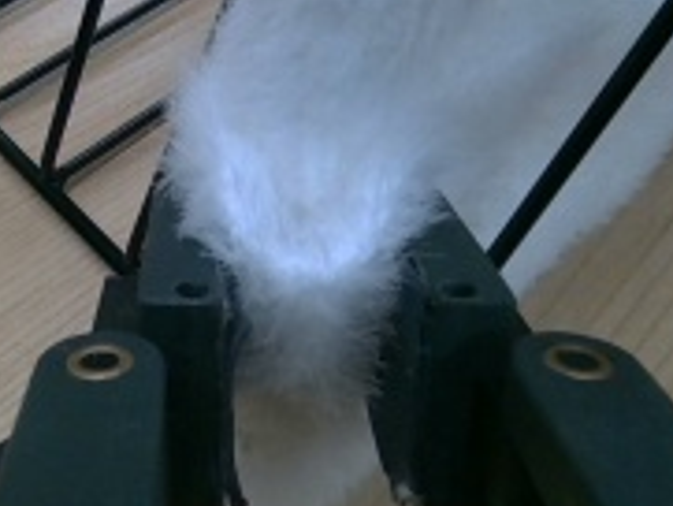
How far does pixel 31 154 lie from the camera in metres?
0.195

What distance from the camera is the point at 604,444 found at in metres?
0.065

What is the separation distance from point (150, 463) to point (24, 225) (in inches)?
5.56

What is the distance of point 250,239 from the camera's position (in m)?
0.090

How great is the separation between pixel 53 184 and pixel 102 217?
0.048 ft

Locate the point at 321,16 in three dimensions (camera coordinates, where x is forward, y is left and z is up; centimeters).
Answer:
(9.5, 0.2, 2.8)

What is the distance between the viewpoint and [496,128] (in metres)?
0.114

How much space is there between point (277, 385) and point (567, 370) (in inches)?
1.34

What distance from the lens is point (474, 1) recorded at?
0.102 metres

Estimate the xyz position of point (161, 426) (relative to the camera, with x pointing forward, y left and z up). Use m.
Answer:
(0.064, 0.014, -0.014)

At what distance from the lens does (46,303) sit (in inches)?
6.94

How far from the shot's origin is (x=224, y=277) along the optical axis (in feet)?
0.283

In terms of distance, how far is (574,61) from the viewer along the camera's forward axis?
0.387 feet

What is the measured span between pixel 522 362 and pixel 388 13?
4.5 cm

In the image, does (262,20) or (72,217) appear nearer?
(262,20)

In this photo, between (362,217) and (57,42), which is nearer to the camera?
(362,217)

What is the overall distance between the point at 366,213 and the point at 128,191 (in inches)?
4.47

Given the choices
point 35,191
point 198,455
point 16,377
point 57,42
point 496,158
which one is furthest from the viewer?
point 57,42

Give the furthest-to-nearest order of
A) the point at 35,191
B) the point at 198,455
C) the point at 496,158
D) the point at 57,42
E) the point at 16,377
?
the point at 57,42
the point at 35,191
the point at 16,377
the point at 496,158
the point at 198,455

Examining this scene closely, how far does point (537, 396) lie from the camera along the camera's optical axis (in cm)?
7.1

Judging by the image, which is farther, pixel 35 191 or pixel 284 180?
pixel 35 191

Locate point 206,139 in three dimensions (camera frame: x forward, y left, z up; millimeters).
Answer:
(95, 16, 14)

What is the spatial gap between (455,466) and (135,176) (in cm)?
13.3
